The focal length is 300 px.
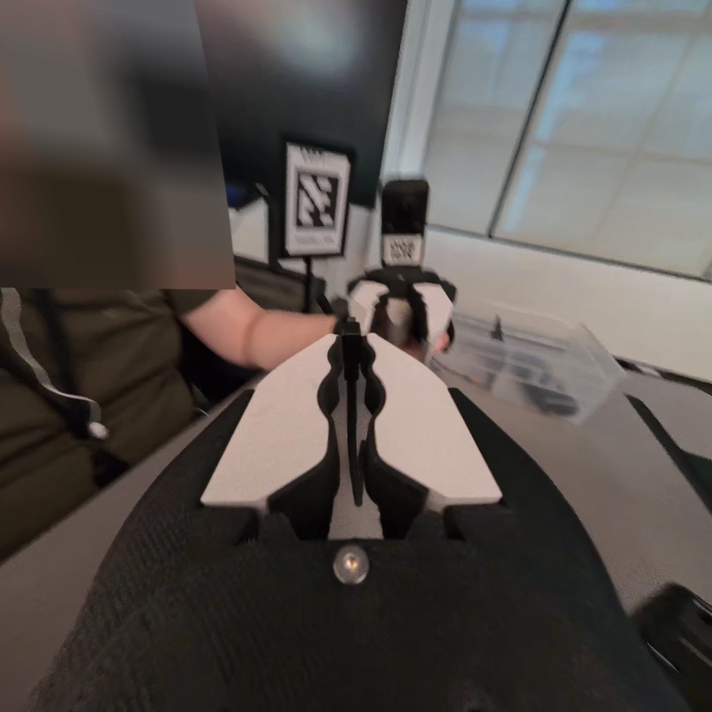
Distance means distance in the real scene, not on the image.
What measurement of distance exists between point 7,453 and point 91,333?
129mm

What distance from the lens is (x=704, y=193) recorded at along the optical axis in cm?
206.0

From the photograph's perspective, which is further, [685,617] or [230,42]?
[230,42]

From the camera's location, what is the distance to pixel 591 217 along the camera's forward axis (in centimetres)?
232.4

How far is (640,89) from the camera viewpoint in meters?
1.976

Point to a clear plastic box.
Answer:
[539, 369]

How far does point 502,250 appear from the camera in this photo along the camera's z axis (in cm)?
255.8

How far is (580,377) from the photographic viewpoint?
414 mm

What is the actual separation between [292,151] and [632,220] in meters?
2.731

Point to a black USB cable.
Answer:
(349, 389)

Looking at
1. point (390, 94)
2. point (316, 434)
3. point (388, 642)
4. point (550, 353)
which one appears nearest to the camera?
point (388, 642)

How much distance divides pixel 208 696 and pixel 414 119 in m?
3.112

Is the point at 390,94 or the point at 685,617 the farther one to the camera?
the point at 390,94

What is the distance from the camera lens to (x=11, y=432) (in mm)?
277

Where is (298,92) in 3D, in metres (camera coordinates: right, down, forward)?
(-0.254, -1.162, 1.315)

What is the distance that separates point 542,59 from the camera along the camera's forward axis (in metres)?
2.078

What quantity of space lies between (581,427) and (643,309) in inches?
108.86

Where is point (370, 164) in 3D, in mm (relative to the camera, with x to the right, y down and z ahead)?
(63, -851, 1327)

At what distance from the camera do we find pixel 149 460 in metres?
0.302
